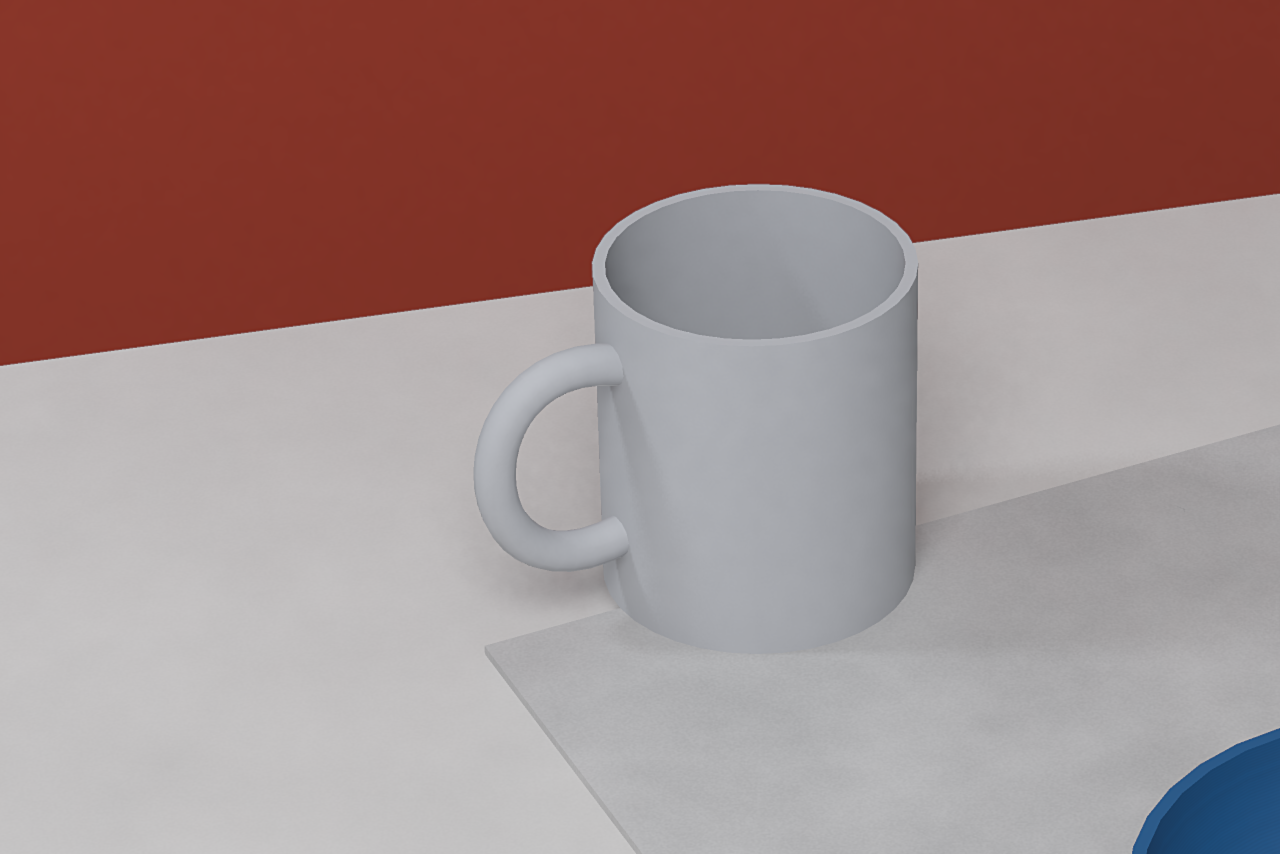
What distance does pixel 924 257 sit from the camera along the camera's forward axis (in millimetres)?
1208

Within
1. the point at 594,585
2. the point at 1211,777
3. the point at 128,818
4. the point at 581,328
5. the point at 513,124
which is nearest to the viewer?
the point at 1211,777

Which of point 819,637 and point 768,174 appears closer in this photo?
point 819,637

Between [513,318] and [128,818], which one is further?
[513,318]

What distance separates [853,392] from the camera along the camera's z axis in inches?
39.86

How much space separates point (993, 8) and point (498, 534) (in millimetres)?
465

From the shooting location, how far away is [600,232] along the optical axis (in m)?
1.448

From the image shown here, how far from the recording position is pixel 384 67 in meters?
1.398

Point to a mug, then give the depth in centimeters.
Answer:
[737, 434], 101.1 centimeters

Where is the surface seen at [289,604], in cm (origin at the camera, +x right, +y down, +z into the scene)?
(-8.6, 4.4, 107.0)

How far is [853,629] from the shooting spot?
104.8 cm

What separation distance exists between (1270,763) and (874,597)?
0.464 feet

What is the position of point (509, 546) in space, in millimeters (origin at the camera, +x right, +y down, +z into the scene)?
(-31, 28, 1031)

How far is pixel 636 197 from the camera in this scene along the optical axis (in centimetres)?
144.4

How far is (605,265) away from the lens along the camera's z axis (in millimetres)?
1033

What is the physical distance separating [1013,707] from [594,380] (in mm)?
125

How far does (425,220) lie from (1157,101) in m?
0.252

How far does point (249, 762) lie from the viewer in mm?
1015
